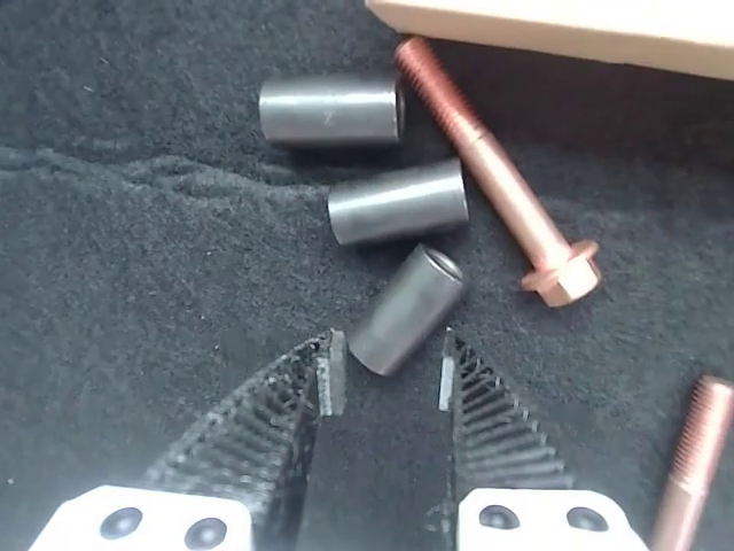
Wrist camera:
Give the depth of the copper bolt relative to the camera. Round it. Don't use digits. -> Five inches
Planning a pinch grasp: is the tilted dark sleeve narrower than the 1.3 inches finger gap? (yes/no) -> Yes
